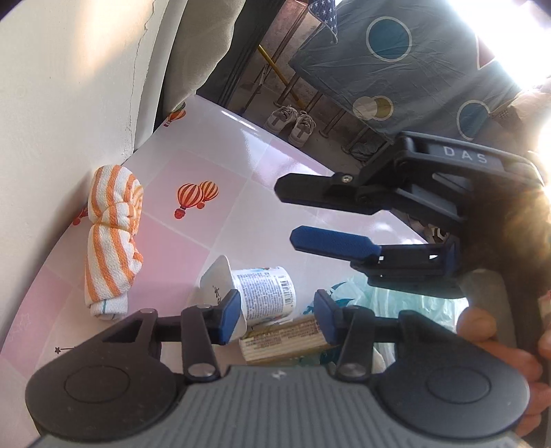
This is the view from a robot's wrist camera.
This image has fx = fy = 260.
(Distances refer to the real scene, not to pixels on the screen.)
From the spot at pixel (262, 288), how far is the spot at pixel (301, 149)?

108.3 centimeters

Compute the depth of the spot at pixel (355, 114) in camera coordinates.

113.2 centimeters

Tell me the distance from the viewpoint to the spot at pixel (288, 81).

118.3 centimeters

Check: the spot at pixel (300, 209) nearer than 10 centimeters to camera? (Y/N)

N

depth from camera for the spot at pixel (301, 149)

116.4 centimeters

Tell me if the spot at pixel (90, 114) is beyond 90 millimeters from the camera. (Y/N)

Y

